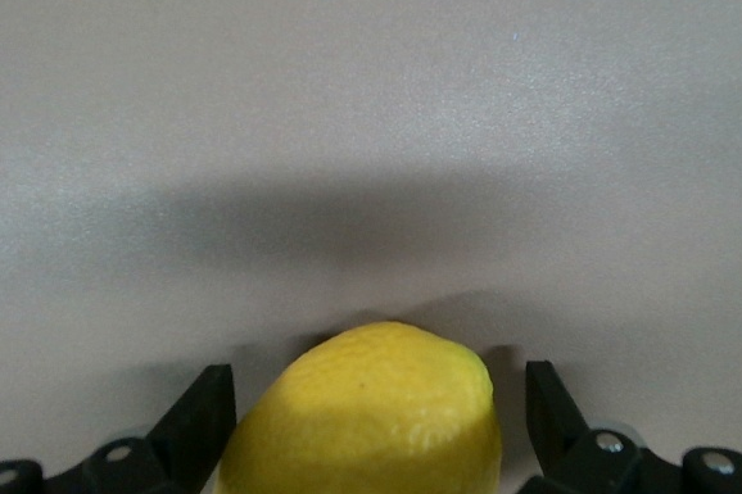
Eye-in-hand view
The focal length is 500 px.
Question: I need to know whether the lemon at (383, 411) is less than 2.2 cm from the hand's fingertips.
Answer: No

